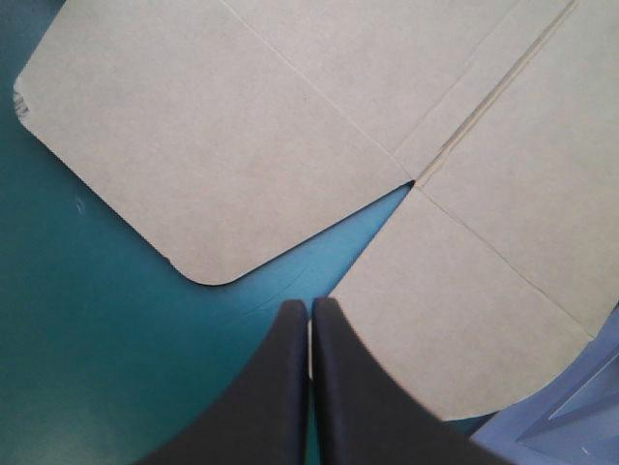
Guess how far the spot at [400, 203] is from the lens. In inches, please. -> 8.3 in
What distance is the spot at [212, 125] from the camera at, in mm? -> 209 mm
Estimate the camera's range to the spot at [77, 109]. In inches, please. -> 8.1 in
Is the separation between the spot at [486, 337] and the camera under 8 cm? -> no
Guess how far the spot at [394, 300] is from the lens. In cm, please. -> 20.1 cm
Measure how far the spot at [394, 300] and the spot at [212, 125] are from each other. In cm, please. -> 10.8 cm
